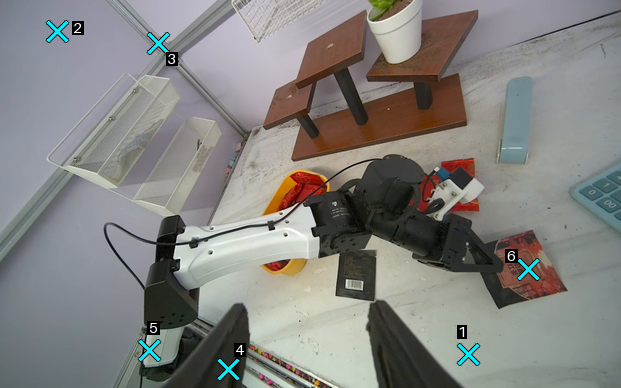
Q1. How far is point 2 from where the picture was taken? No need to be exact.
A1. ~581 mm

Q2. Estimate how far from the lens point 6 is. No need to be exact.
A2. ~306 mm

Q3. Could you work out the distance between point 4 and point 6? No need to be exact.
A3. ~415 mm

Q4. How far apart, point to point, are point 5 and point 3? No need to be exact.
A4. ~854 mm

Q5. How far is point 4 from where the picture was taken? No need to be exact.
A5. ~70 mm

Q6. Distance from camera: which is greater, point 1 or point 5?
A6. Point 5

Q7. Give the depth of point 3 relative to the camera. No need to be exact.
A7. ~751 mm

